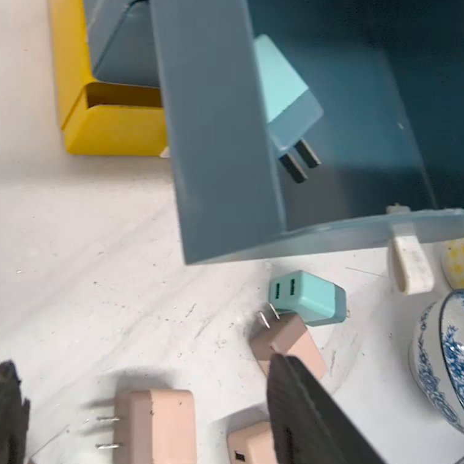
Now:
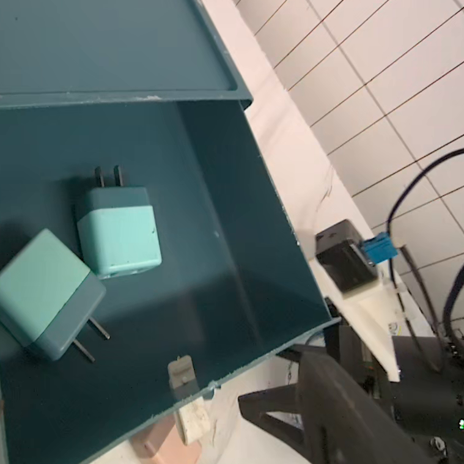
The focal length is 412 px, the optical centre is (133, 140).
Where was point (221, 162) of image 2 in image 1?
[428, 43]
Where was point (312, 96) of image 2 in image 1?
hidden
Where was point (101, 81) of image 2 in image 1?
out of view
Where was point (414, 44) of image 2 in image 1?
out of view
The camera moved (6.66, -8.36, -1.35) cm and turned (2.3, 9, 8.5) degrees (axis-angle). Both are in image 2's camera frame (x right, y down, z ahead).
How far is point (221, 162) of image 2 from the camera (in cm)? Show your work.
In image 1: (428, 43)
Lens distortion: small, but non-square pixels can throw off triangulation
Estimated depth ≈ 29.3 cm
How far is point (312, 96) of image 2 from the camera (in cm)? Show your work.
In image 1: hidden, so can't triangulate
Estimated depth ≈ 80.2 cm
